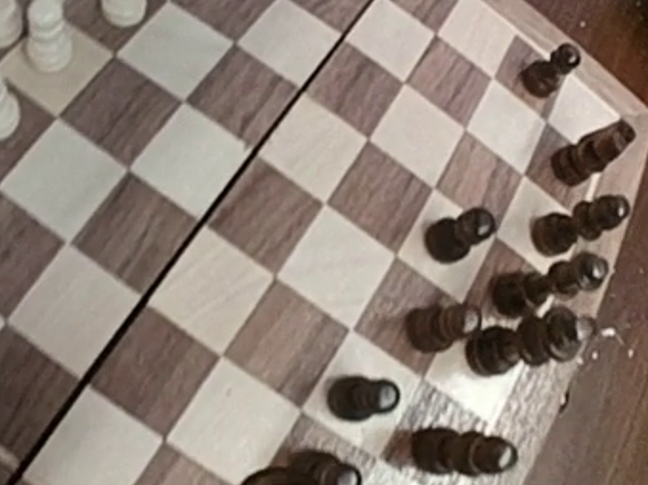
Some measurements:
### Find the depth of the point at (100, 50). Use meters. Return JSON.
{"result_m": 0.203}

### Hey, which is nearer the camera, the point at (643, 136) or the point at (499, 270)? Return JSON.
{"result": "point at (499, 270)"}

### Depth of the point at (48, 163) from the viewer, in meters? Return JSON.
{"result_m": 0.188}

### I'd like to know the distance between the point at (176, 104) and the point at (643, 136). Use meters. Return JSON.
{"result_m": 0.211}

